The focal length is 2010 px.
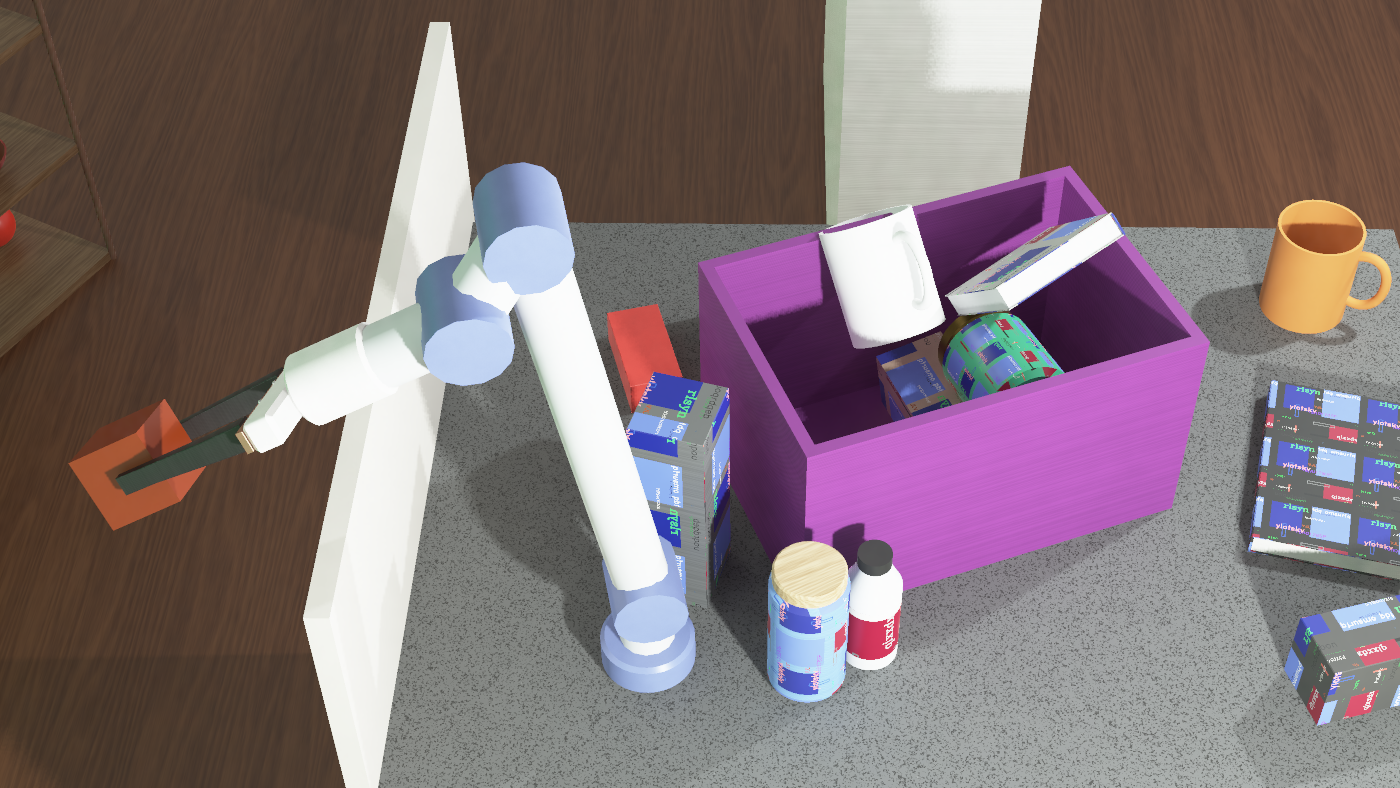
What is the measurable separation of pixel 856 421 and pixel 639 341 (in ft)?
0.77

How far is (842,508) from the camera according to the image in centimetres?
173.0

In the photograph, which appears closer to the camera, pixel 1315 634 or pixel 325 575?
pixel 325 575

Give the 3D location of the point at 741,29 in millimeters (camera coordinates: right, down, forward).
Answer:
(79, -691, 3811)

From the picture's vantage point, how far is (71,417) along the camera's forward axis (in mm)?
3123

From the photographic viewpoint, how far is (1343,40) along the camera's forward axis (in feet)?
12.32

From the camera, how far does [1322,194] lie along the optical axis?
3.45 meters

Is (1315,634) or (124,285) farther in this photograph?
(124,285)

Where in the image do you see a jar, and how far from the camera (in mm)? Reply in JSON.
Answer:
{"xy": [808, 621], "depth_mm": 1673}

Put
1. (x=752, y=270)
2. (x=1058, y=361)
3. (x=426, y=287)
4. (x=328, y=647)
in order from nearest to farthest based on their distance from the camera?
(x=426, y=287), (x=328, y=647), (x=752, y=270), (x=1058, y=361)

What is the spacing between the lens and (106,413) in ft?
10.26

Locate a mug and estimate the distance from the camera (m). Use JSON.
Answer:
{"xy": [1313, 278], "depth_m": 2.022}

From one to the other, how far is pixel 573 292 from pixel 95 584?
1666 millimetres

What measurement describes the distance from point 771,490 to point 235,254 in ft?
5.98

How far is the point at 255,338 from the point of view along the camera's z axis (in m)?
3.24

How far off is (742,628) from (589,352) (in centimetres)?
42.2

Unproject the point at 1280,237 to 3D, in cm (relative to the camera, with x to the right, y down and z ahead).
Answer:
(58.5, -15.8, 202.7)

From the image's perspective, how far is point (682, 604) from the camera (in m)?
1.70

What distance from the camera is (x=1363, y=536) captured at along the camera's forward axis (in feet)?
6.09
